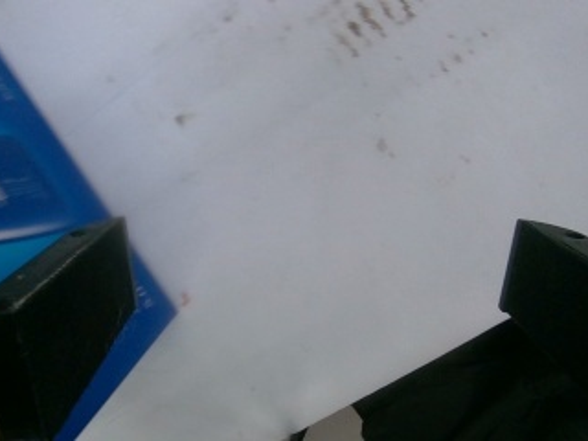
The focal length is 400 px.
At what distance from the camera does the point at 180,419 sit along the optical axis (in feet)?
1.083

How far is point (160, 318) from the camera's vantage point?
286 millimetres

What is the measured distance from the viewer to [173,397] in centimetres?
32.6

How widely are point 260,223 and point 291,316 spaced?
0.255ft

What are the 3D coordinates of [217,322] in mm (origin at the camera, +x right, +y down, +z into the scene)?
(-61, 81, 312)

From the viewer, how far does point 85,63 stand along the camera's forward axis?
277 millimetres

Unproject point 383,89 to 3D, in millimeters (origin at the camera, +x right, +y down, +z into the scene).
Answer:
(61, -90, 275)

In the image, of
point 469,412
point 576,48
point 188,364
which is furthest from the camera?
point 469,412

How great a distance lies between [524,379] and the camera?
0.426 m

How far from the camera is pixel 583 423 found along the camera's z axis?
1.316ft

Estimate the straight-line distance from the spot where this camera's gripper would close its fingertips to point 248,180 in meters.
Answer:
0.185

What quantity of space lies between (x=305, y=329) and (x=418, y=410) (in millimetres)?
223

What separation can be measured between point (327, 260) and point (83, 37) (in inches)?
9.37

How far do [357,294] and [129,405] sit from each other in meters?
0.213

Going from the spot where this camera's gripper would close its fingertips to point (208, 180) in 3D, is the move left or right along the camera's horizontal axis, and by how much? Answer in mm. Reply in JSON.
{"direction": "left", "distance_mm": 69}

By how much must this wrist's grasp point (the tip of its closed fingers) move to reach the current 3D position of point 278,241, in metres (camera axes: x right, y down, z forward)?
(-0.017, 0.009, 0.186)

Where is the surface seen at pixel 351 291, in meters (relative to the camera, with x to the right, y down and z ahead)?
(0.044, 0.054, 0.304)

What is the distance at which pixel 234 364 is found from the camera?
1.046ft

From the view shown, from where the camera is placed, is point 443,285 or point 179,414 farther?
point 179,414

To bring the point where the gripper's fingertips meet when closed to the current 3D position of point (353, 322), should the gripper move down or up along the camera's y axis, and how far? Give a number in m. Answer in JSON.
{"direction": "down", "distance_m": 0.072}

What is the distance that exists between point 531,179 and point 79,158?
1.076 ft

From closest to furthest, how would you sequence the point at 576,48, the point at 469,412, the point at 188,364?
the point at 576,48 < the point at 188,364 < the point at 469,412

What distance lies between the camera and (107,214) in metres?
0.293

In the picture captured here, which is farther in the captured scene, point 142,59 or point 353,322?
point 353,322

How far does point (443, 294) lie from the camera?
30.3cm

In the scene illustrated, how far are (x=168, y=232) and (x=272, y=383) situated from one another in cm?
14.7
